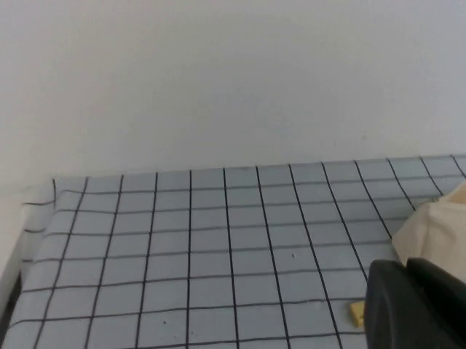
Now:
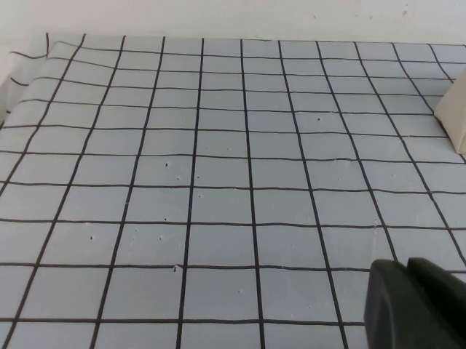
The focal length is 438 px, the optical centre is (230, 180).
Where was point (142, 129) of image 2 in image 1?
[142, 282]
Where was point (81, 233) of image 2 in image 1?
out of view
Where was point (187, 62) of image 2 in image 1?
[178, 199]
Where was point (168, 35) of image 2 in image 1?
[160, 171]
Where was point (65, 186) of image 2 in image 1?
out of view
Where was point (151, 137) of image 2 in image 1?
[150, 291]
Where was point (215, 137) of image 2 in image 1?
[205, 284]
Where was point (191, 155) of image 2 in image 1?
[185, 309]
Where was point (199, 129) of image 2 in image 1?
[191, 277]
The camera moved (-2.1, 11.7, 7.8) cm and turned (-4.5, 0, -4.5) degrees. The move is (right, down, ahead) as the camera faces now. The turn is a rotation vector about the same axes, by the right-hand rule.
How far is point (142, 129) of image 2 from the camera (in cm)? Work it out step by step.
Match in image 1: (142, 282)
Lens distortion: small
Corrected for the turn = (142, 282) rotated by (4.5, 0, 4.5) degrees = (137, 239)
Shift in y = 239 - 129 = 110 px
Pixels from centre = 239 - 180 = 59 px
Depth = (focal length × move down - pixels from centre × move ahead) / shift = (438 × 11.7 - 59 × 7.8) / 110 = (5124.6 - 460.2) / 110 = 4664.4 / 110 = 42.4 cm
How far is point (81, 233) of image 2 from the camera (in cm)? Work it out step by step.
Match in image 1: out of view, so can't triangulate
Depth by eye ≈ 31.9 cm
